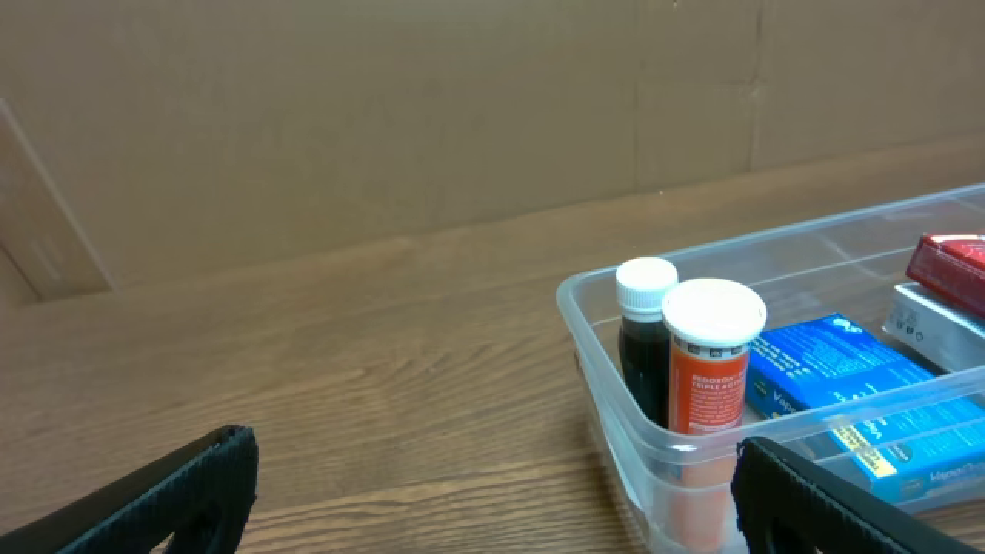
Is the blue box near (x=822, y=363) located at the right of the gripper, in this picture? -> yes
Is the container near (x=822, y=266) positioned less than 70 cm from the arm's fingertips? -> yes
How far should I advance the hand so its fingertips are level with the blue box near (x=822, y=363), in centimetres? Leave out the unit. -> 15.7
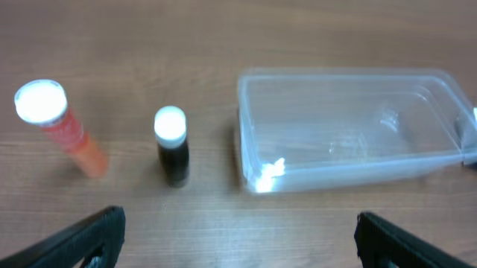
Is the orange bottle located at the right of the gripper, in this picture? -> no
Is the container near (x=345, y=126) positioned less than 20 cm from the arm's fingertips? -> no
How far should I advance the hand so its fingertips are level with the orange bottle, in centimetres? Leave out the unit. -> 10.5
